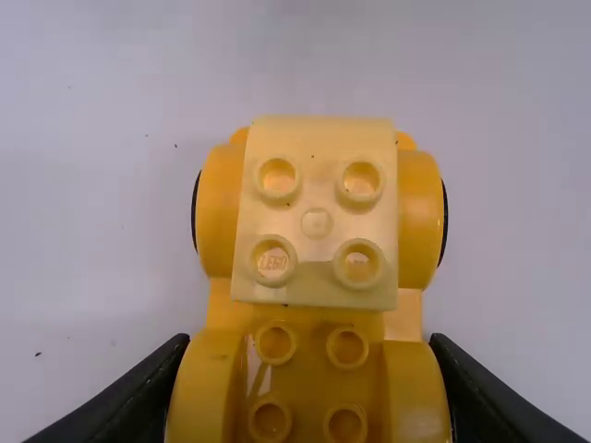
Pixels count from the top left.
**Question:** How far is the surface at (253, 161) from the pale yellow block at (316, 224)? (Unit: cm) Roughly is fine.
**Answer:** 2 cm

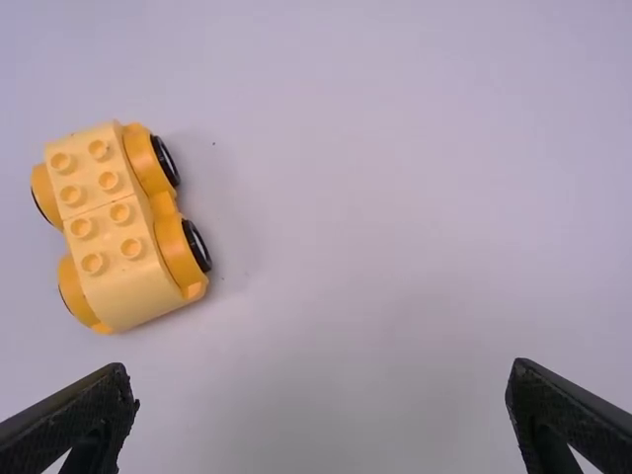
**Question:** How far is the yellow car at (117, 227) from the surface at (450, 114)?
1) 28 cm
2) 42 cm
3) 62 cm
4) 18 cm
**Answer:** 4

